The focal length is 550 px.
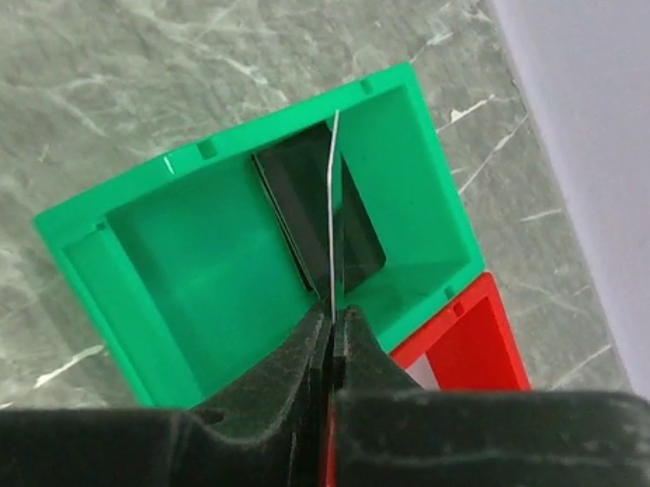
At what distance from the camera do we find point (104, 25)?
0.271 metres

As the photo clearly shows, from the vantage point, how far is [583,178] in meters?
0.492

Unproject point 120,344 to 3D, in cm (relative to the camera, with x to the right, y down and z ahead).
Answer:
(-8.4, 4.2, 23.3)

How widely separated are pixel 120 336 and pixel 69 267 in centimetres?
3.4

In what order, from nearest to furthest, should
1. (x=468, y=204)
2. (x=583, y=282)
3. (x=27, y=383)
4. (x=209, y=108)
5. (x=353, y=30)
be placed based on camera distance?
(x=27, y=383) < (x=209, y=108) < (x=353, y=30) < (x=468, y=204) < (x=583, y=282)

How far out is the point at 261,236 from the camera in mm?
309

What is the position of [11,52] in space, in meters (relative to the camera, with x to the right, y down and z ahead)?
(-0.136, -0.083, 0.247)

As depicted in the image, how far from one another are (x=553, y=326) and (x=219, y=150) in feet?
1.207

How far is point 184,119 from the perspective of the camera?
29.0 cm

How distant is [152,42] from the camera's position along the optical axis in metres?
0.284

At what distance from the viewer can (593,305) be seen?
0.511 meters

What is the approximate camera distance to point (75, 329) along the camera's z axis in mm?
253

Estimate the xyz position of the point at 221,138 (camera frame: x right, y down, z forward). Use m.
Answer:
(-0.040, -0.040, 0.215)

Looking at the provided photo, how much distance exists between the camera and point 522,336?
1.459 feet

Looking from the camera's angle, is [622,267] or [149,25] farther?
[622,267]

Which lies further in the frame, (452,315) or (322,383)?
(452,315)

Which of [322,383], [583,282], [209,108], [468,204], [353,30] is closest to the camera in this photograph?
[322,383]

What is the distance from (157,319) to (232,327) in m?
0.069

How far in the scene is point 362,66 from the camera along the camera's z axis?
0.365 m

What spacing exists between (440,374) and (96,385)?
0.204 meters

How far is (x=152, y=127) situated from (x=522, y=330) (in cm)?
32.6

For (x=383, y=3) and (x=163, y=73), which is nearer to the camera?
(x=163, y=73)
